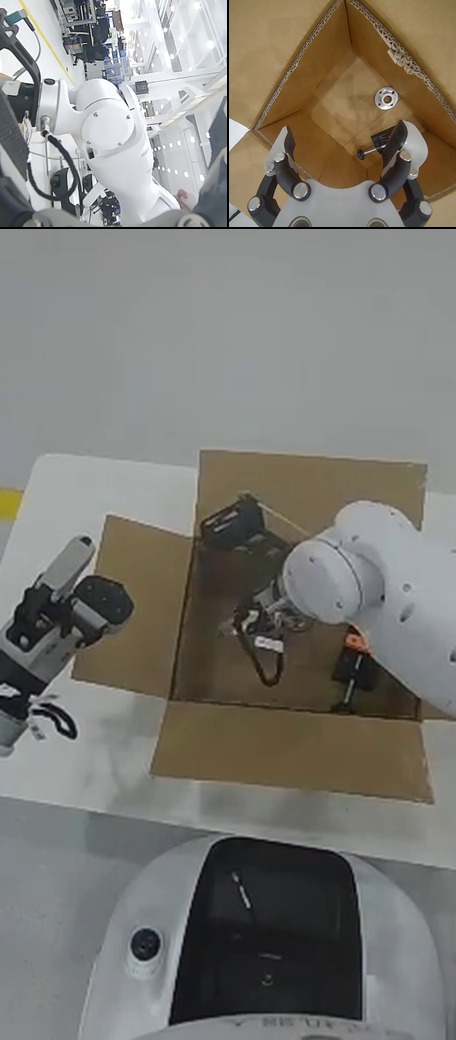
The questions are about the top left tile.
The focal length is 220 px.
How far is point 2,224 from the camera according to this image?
73 mm

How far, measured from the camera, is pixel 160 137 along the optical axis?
8.136 metres

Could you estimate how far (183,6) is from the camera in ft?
19.307

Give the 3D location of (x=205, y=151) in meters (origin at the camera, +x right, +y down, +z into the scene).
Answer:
(2.512, 1.032, 6.037)

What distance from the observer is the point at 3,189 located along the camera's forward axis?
7.8 cm

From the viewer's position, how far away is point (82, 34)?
4648mm

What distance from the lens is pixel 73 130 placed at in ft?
1.083

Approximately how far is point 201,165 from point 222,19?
152.43 inches

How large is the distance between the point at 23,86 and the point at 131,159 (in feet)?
0.631

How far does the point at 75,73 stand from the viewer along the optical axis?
17.206 ft

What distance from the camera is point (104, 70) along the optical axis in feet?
18.900

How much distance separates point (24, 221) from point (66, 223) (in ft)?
0.046

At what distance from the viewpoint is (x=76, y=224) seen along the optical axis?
7.2 centimetres

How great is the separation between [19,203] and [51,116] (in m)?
0.244

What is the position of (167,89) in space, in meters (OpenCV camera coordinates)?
(1.302, -0.571, 5.254)

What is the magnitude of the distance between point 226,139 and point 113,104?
233 mm

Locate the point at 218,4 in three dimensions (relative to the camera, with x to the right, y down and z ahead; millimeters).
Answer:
(2356, -2427, 4542)
